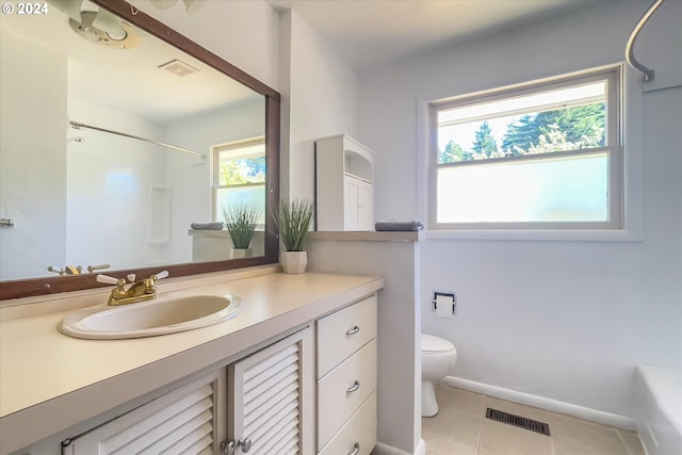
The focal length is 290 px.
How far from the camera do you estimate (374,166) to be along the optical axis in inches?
92.8

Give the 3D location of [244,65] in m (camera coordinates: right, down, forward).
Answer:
(-0.51, -0.86, 1.54)

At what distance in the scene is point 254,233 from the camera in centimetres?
162

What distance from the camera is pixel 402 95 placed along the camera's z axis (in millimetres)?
2262

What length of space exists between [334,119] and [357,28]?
59 centimetres

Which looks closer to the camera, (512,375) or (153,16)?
(153,16)

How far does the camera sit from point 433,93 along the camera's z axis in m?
2.15

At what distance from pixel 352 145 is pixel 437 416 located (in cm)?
176

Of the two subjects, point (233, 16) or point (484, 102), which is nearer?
point (233, 16)

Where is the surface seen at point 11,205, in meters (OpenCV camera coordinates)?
(-0.96, -0.07, 0.85)

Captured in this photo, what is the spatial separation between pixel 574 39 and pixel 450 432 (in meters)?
2.38

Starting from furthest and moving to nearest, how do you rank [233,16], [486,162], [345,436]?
[486,162] → [233,16] → [345,436]

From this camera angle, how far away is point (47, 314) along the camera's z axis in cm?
81

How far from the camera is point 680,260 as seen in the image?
4.92 ft

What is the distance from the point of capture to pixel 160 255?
1.17 meters

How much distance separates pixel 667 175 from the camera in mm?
1534

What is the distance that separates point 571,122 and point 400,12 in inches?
50.1

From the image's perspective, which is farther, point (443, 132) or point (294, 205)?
point (443, 132)

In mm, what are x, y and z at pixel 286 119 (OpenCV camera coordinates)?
(-327, -642, 1744)

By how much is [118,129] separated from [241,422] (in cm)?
109

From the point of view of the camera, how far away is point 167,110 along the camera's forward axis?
4.13 ft

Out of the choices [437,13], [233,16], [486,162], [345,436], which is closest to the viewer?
[345,436]

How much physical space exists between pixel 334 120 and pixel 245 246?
1.18 metres
